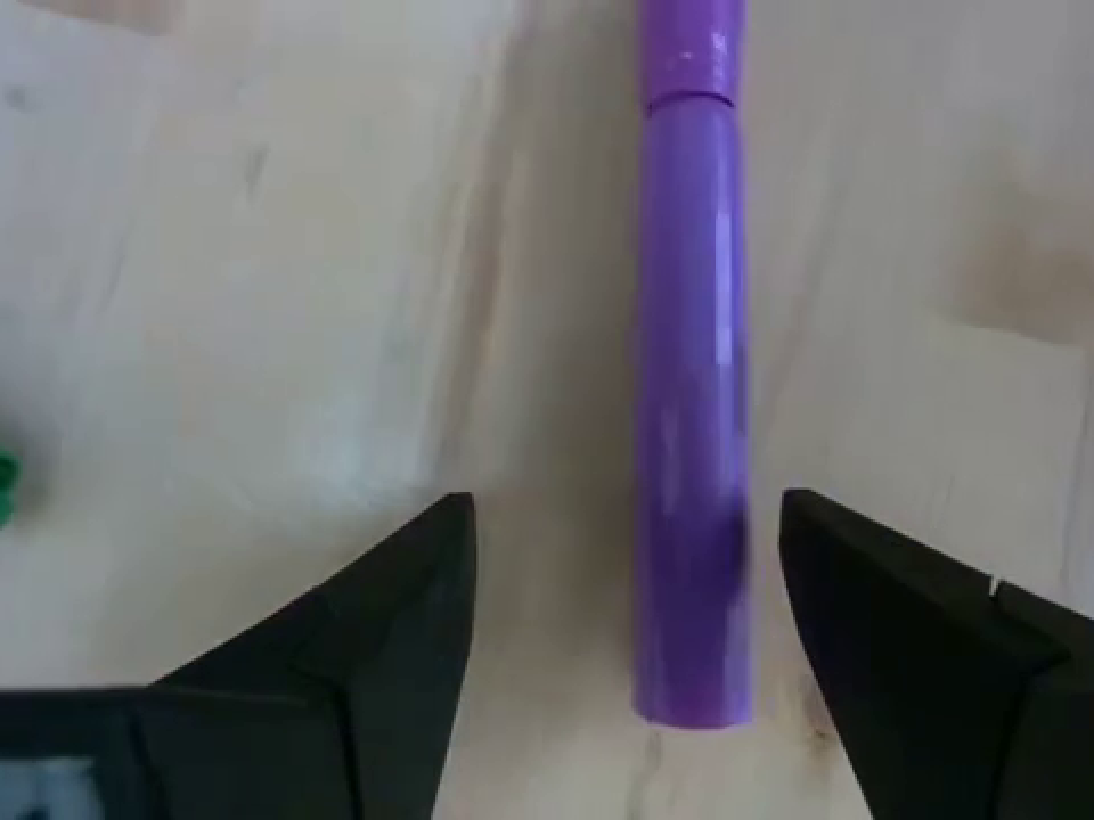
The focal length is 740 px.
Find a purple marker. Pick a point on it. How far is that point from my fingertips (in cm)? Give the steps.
Where the fingertips would meet: pixel (646, 530), depth: about 10.9 cm
Purple marker: pixel (694, 622), depth: about 10.8 cm
Forward = object depth - fingertip depth = 10.8 - 10.9 = -0.1 cm
Right of the fingertips: about 0.7 cm
Down from the fingertips: about 1.3 cm
Straight-line distance = sqrt(forward^2 + right^2 + down^2) = sqrt((-0.1)^2 + 0.7^2 + 1.3^2) = 1.5 cm
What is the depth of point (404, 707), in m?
0.072
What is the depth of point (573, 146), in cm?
12.7
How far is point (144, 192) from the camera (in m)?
0.122
